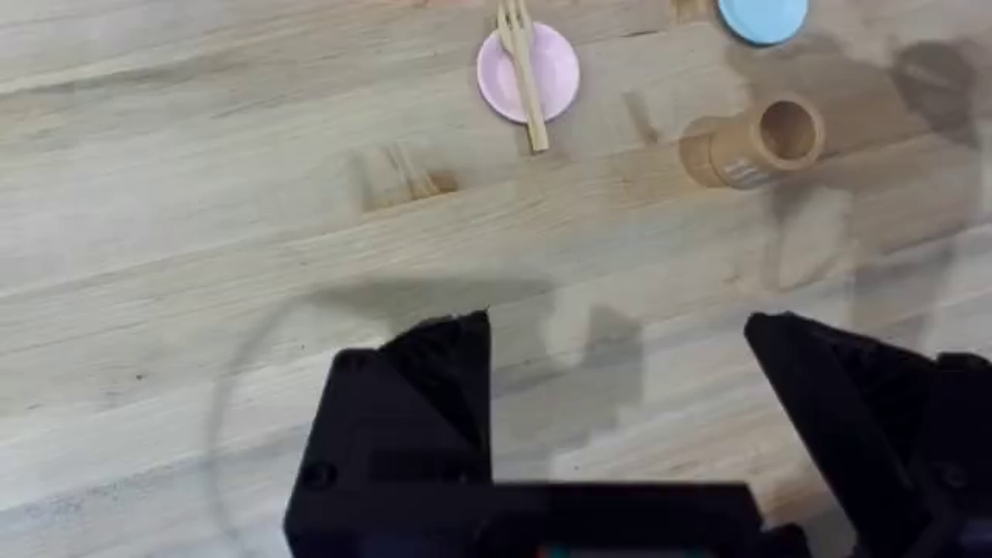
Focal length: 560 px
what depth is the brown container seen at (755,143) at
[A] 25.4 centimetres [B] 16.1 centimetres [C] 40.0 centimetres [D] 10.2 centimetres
C
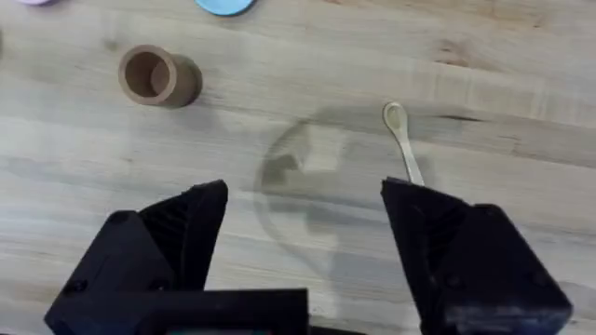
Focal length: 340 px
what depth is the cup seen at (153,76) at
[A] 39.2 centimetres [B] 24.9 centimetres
A
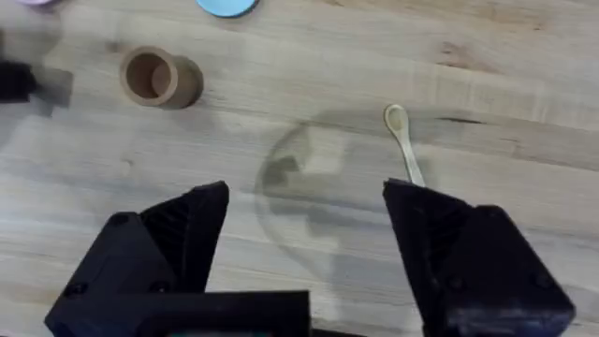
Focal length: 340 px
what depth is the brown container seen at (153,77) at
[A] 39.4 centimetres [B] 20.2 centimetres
A
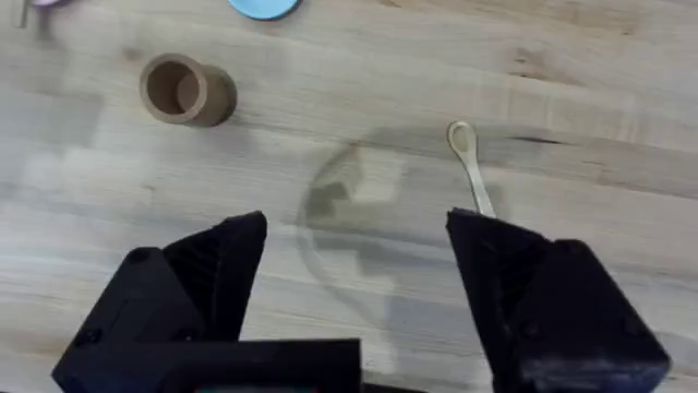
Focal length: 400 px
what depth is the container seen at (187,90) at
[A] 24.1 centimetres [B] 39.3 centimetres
B
